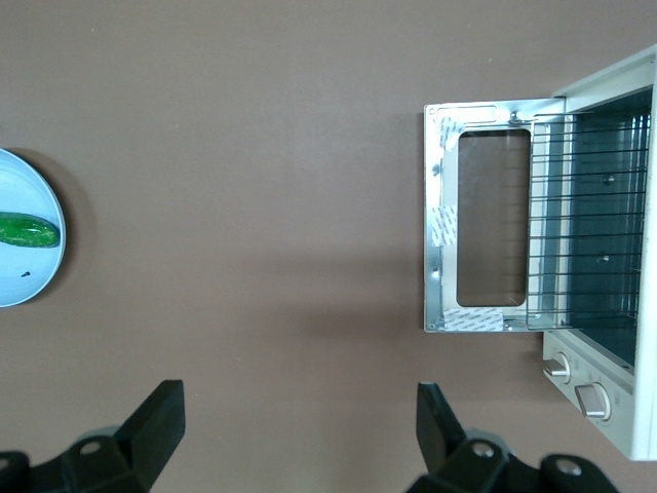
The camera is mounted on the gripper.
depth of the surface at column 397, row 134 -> 51.9 centimeters
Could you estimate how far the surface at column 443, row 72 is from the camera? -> 50.5 centimeters
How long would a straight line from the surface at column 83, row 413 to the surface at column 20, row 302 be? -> 19.3 centimeters
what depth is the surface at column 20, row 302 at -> 55.6 centimeters
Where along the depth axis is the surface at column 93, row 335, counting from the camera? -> 58.2 centimeters
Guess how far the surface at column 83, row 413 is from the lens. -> 60.3 centimeters
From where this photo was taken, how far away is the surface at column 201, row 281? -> 56.1 centimeters
